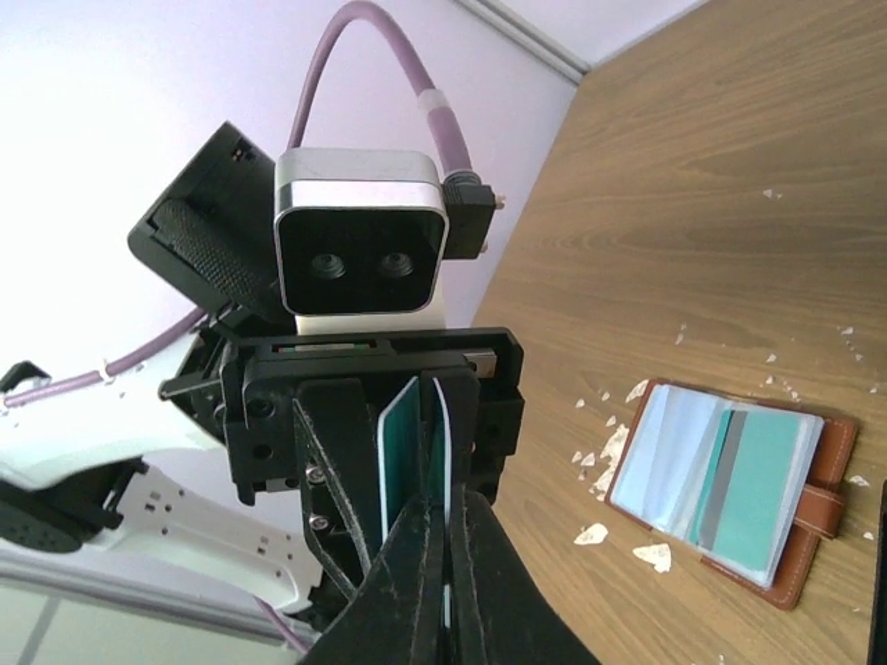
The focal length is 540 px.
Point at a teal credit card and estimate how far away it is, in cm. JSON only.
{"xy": [746, 522], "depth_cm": 29.9}
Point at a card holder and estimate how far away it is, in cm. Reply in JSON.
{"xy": [818, 504], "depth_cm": 26.7}
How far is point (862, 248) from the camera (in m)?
0.32
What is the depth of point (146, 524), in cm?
43.4
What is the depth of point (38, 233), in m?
0.67
